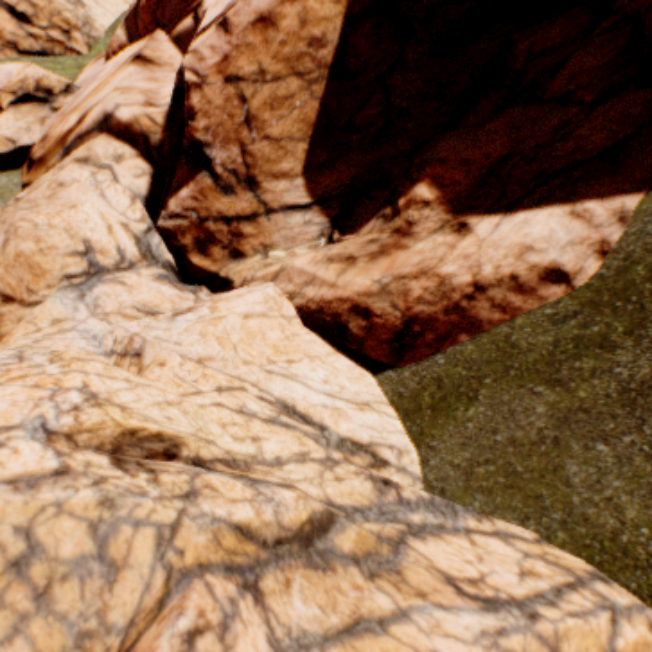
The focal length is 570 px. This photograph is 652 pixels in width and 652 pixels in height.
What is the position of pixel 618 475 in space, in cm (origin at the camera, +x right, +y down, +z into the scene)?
(328, 173, 712)

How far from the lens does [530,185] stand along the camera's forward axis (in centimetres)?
973

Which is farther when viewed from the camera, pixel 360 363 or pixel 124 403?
pixel 360 363

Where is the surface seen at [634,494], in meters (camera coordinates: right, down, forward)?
(3.37, 1.90, 6.94)

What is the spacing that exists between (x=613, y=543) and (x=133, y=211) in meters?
11.1

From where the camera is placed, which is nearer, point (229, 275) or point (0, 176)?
point (229, 275)

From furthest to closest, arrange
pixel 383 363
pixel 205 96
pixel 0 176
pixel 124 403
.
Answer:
pixel 0 176, pixel 205 96, pixel 383 363, pixel 124 403

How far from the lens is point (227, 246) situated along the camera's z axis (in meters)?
12.3

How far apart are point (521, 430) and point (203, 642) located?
5.36 m

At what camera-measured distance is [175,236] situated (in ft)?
41.3

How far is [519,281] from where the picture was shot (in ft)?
29.5

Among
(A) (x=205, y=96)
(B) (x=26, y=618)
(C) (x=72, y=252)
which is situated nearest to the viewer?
(B) (x=26, y=618)

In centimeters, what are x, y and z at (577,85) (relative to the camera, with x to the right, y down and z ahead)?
(388, -379, 998)

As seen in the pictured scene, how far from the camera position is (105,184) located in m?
13.3

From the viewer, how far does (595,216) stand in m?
8.97

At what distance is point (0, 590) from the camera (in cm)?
393

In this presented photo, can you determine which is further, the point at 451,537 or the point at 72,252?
the point at 72,252

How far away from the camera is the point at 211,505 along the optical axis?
4968 mm

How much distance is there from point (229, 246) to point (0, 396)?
720 cm

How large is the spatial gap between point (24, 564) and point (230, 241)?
910 centimetres

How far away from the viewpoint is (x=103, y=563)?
4.23 metres

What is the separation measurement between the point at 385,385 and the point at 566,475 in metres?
3.15

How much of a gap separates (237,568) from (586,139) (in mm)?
8309
